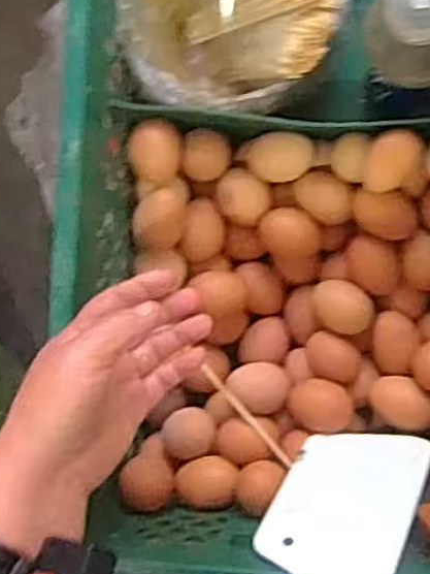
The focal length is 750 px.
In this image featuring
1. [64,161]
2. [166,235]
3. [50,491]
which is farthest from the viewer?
[166,235]

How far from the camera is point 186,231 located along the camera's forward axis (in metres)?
0.618

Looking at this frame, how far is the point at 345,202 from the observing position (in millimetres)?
582

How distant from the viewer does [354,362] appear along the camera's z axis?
0.605 metres

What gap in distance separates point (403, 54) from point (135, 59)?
0.703ft

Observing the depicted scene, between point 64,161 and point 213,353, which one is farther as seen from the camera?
point 213,353

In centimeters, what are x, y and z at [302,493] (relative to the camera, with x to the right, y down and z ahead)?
(6.5, 14.8, 54.9)

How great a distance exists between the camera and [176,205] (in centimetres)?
59.8

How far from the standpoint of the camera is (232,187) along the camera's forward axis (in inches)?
24.29

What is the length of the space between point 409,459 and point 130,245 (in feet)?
0.894

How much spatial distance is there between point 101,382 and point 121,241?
20.2 centimetres

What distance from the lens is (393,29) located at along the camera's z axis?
0.446 metres

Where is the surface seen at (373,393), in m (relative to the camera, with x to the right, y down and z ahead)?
(0.127, 0.084, 0.595)

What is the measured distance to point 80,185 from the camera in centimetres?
53.0

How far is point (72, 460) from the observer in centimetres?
40.9

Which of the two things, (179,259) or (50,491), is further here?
(179,259)

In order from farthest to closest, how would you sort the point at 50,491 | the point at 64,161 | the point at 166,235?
the point at 166,235
the point at 64,161
the point at 50,491

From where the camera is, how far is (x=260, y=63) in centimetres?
59.3

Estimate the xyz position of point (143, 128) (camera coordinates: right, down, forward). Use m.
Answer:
(-0.053, -0.124, 0.588)

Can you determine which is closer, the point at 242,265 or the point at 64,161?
the point at 64,161

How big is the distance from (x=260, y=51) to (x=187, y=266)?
0.185 metres

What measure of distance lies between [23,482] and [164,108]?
0.978 feet

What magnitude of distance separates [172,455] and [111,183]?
0.227m
